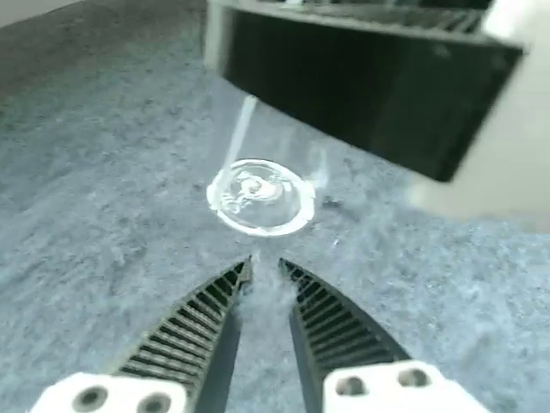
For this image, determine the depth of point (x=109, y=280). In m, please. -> Roughly 0.225 metres from the viewpoint.
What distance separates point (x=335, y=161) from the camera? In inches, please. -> Looks like 10.9 inches.
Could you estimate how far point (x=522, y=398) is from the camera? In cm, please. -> Its depth is about 18.8 centimetres.
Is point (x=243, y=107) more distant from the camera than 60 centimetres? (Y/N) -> N.
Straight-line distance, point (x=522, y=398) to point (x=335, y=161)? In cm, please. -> ~17.3 centimetres
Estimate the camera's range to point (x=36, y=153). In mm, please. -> 284 millimetres.
